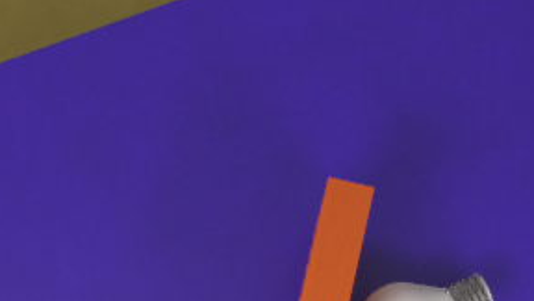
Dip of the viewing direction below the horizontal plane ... 75°
